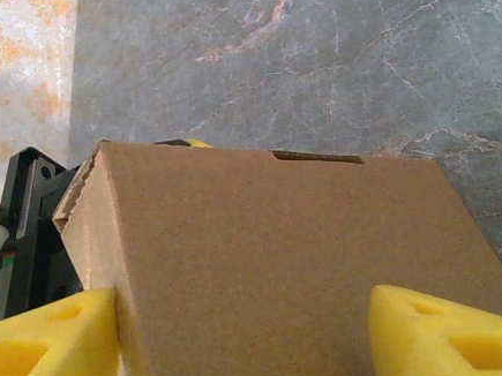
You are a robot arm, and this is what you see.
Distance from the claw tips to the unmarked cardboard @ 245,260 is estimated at 1.1 centimetres.
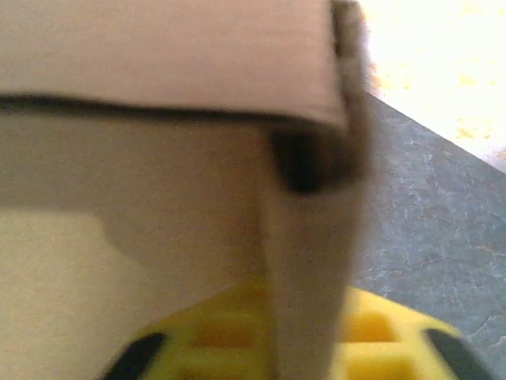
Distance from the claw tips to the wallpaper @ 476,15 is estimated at 35.6 centimetres.
